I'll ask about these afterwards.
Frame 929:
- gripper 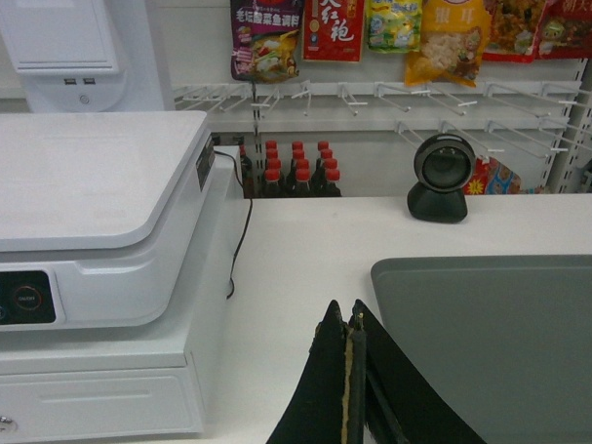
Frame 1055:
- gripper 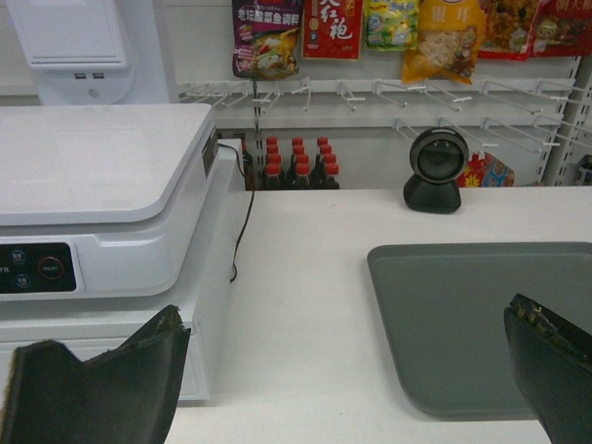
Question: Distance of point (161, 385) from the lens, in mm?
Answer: 88

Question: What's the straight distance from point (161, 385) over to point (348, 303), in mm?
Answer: 391

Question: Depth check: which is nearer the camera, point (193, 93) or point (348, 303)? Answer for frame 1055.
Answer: point (348, 303)

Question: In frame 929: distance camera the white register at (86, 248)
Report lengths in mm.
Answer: 248

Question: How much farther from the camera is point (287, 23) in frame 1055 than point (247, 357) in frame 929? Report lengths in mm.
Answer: 530

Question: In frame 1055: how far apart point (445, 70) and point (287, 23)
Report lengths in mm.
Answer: 413

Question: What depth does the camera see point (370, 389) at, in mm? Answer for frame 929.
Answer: 77

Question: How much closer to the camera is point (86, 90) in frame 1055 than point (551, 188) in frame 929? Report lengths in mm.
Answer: 658

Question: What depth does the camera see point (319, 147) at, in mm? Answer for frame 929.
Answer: 1033

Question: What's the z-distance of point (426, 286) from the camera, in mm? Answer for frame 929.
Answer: 486

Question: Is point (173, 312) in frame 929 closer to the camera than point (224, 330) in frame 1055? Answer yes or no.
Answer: yes

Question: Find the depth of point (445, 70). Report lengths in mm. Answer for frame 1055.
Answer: 989

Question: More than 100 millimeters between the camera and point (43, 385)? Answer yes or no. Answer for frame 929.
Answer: yes

